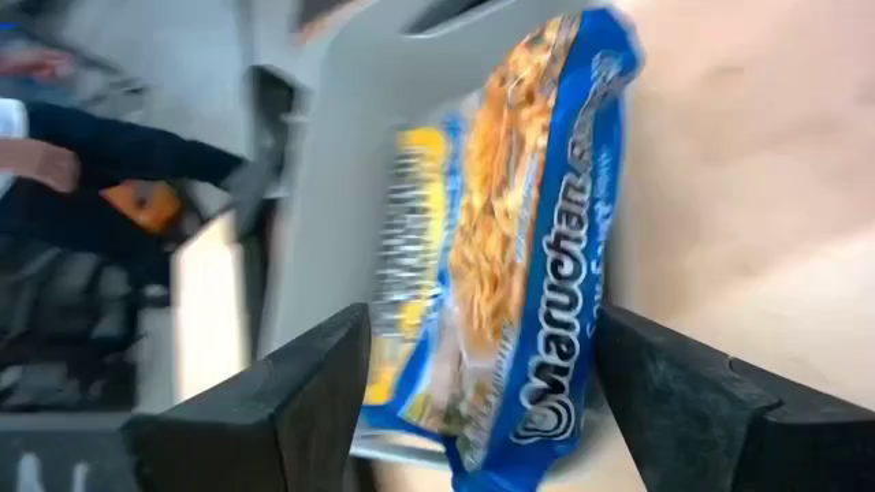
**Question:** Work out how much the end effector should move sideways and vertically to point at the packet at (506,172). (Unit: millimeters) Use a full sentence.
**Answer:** Depth aside, aligning with the packet at (506,172) needs a move of 7mm to the right and 35mm up.

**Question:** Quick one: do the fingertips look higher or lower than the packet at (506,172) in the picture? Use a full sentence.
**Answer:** The fingertips are lower in the picture.

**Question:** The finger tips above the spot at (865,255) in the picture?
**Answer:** No.

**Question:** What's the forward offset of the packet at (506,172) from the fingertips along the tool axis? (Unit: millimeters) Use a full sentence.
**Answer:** The forward distance from the fingertips along the approach axis to the packet at (506,172) is 18mm.

